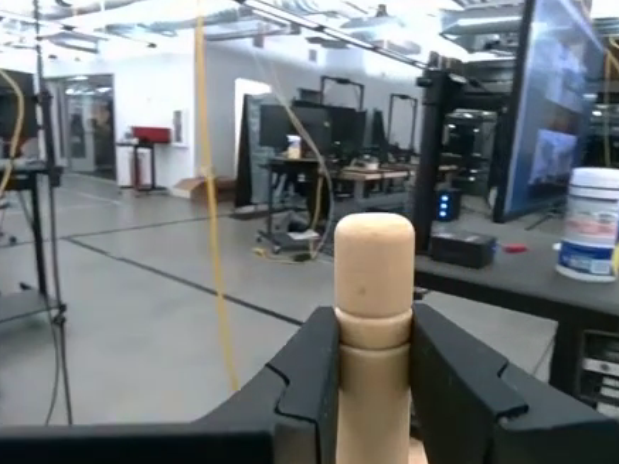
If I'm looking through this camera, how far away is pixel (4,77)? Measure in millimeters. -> 2442mm
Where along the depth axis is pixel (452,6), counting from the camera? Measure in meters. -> 4.911m
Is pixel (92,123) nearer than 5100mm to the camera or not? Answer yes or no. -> no
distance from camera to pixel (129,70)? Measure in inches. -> 249.3in
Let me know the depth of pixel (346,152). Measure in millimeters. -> 4958mm
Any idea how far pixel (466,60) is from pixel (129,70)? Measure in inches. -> 172.7in
